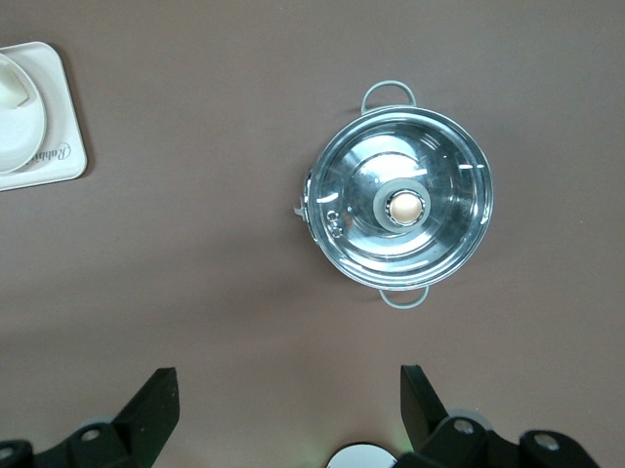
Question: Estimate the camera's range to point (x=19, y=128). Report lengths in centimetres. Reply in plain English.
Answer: The distance between the lens and point (x=19, y=128) is 63.3 cm.

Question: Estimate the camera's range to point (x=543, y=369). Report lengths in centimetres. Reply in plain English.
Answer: The distance between the lens and point (x=543, y=369) is 65.9 cm.

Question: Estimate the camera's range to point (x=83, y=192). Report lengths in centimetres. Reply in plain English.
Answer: The distance between the lens and point (x=83, y=192) is 65.2 cm.

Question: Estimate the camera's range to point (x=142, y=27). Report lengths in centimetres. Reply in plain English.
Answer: The distance between the lens and point (x=142, y=27) is 59.4 cm.

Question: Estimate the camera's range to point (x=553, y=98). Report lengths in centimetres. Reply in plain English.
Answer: The distance between the lens and point (x=553, y=98) is 57.6 cm.

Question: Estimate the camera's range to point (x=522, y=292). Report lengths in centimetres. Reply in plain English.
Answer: The distance between the lens and point (x=522, y=292) is 63.6 cm.

